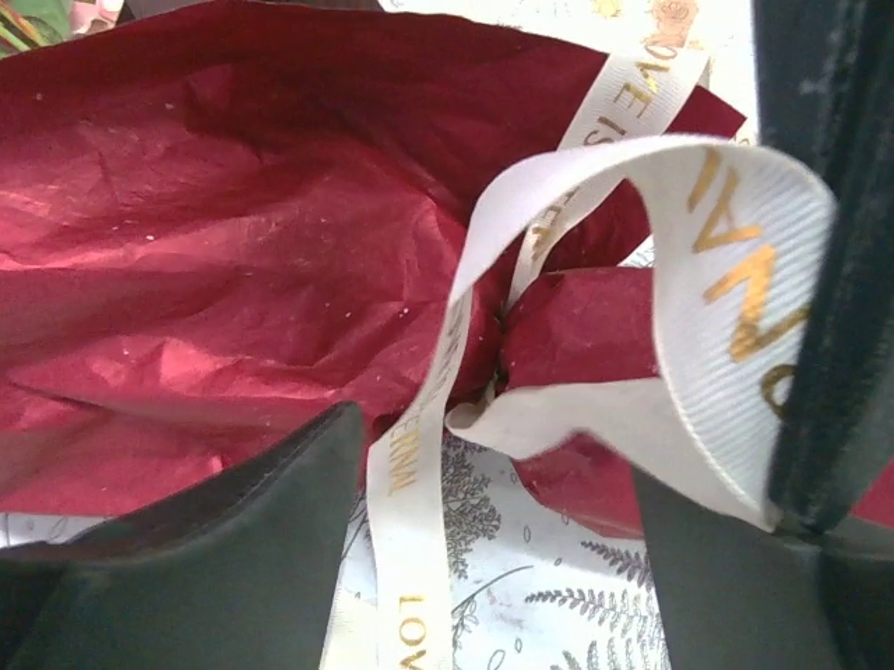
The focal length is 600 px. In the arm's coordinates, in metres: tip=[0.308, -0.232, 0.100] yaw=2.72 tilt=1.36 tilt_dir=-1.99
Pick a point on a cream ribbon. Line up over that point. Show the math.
Cream ribbon: pixel (701, 237)
Where the gripper would land: (506, 500)
Gap right in the picture ≈ 0.025 m
Gap up in the picture ≈ -0.013 m (measured in the arm's xy plane; from this camera angle, the point appears above the landing spot)
Picture right, in the arm's axes = (cos(yaw), sin(yaw)) = (cos(2.72), sin(2.72)) = (-0.912, 0.409)
Picture up, in the arm's axes = (-sin(yaw), cos(yaw)) = (-0.409, -0.912)
Move = gap right * picture right + gap up * picture up = 0.025 * (-0.912, 0.409) + (-0.013) * (-0.409, -0.912) = (-0.017, 0.022) m
Goal = tip + move = (0.308, -0.232) + (-0.017, 0.022) = (0.291, -0.210) m
Distance to move = sqrt((-0.017)^2 + 0.022^2) = 0.028 m
Already lined up (within 0.02 m)? 0.028 >= 0.02, so no
